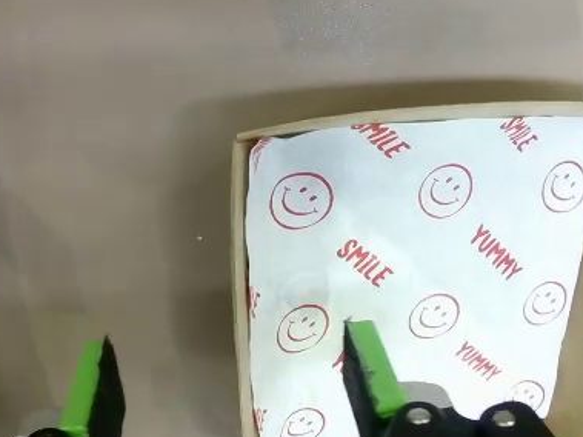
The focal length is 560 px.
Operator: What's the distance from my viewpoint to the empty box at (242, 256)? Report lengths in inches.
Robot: About 5.8 in from the camera.
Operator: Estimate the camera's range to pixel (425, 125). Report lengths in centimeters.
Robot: It's roughly 15.8 cm from the lens.
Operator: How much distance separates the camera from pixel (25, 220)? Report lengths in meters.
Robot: 0.152 m, roughly.
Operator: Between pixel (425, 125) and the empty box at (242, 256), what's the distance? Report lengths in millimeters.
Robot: 65 mm or so.
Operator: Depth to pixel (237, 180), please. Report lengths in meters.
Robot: Around 0.141 m.
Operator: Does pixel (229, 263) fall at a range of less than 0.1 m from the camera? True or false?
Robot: false
